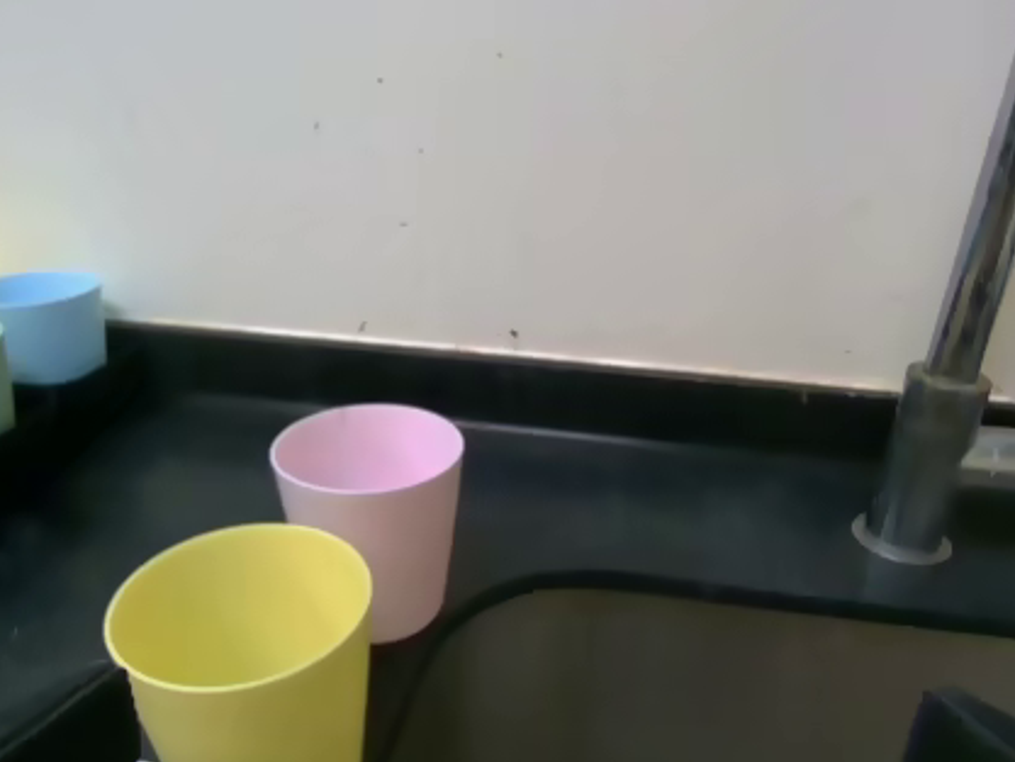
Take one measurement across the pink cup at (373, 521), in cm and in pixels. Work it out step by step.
Actual size ~ 6.6 cm
Edges: (286, 512), (450, 530)
Apparent size = sqrt((450 - 286)**2 + (530 - 512)**2) = 165 px
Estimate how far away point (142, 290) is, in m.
0.528
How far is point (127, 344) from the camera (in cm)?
52.6
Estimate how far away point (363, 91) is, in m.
0.448
